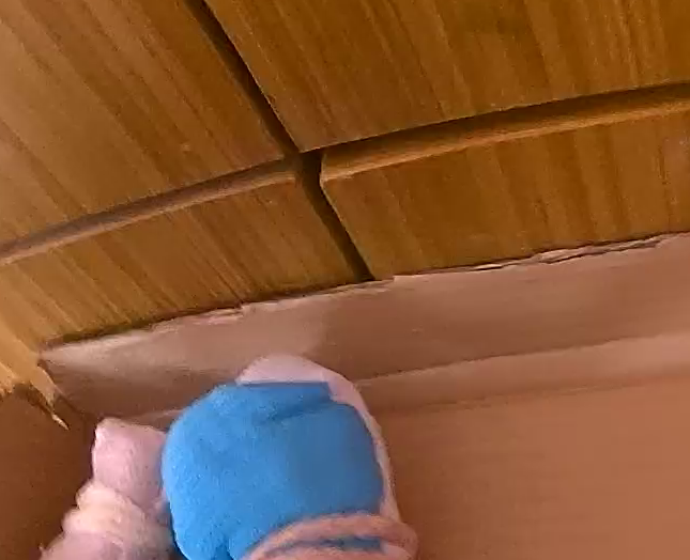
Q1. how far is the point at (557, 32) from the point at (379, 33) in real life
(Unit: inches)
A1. 1.4 inches

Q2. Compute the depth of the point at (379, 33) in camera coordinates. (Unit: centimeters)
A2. 15.8 centimeters

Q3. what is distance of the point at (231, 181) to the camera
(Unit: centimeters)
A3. 19.5 centimeters

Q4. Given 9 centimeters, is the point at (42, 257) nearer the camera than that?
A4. no

